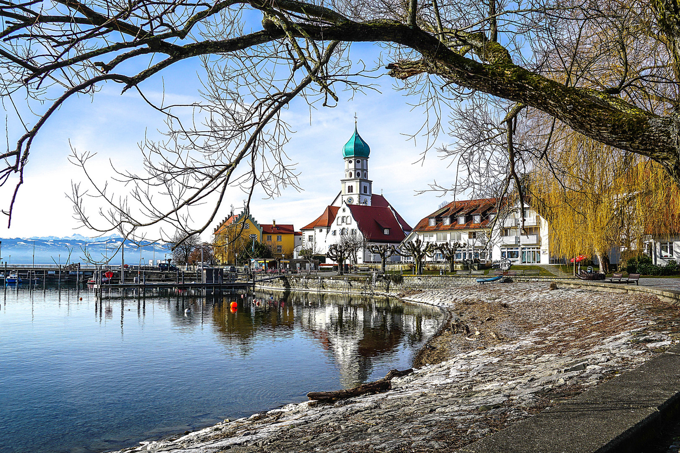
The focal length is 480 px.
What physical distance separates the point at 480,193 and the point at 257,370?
1006 cm

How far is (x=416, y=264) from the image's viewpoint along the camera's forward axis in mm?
52500

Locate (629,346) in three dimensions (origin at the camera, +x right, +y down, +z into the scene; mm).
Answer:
(4762, 1969, 7906)

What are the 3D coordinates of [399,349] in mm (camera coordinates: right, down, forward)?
(2253, 4657, 18250)

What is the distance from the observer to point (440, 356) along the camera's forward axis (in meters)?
14.5

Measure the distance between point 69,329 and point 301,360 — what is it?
15793 millimetres

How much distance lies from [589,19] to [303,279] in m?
51.6

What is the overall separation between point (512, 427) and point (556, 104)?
339 cm

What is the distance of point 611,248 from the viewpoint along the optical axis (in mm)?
29812

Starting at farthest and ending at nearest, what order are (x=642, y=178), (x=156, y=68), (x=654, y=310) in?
(x=642, y=178)
(x=654, y=310)
(x=156, y=68)

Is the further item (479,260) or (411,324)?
(479,260)

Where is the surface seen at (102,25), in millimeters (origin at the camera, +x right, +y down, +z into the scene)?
(-1558, -1321, 3158)

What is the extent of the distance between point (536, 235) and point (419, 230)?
18.4 m

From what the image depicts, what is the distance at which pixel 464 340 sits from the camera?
55.6ft

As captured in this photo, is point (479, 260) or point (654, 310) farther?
point (479, 260)

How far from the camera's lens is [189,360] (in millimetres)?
17344

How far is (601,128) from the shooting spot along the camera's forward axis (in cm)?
525

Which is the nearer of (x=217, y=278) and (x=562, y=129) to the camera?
(x=562, y=129)

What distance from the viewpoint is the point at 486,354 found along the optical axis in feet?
40.7

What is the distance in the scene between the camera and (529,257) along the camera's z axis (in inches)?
2146

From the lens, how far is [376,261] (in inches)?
3036

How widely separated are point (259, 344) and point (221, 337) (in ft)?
10.4

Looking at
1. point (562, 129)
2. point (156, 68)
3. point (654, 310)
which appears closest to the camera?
point (156, 68)
